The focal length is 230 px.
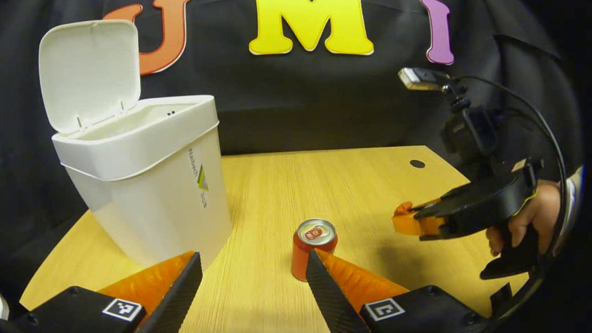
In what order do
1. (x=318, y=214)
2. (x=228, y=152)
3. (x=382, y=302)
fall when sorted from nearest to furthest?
(x=382, y=302) → (x=318, y=214) → (x=228, y=152)

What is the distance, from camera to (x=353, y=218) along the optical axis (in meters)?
0.449

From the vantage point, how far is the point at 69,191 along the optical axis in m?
0.474

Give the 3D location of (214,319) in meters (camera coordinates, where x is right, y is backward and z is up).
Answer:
(-0.104, -0.233, -0.250)

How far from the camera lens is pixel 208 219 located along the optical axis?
1.011 ft

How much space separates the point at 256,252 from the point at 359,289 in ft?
0.995

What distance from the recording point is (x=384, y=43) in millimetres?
506

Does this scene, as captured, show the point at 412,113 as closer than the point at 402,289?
No

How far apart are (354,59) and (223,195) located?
0.498m

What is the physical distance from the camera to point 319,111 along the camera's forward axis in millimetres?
604

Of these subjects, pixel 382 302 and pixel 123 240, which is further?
pixel 123 240

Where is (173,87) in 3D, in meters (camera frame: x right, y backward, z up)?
(-0.313, -0.489, 0.237)

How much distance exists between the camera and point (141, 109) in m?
0.303

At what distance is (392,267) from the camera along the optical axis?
327 mm

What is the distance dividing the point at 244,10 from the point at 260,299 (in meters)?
0.689

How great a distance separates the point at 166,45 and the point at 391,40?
61.9 centimetres

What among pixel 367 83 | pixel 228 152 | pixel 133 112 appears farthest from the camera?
pixel 228 152

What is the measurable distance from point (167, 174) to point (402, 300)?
0.769 ft

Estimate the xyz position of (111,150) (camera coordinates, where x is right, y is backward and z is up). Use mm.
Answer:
(-159, -146, 16)

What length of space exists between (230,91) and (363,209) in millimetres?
455

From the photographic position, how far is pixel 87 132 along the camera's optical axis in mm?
209

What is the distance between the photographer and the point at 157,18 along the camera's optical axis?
0.385m

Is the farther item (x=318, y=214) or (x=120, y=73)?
(x=318, y=214)
